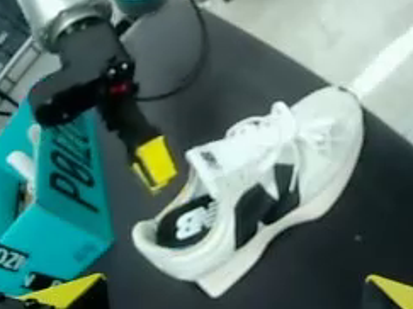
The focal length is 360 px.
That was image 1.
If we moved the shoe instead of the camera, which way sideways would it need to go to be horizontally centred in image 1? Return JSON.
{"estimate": "left"}

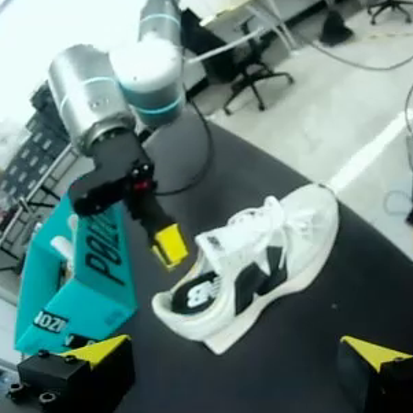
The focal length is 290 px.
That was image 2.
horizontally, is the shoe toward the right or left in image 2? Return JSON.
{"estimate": "right"}

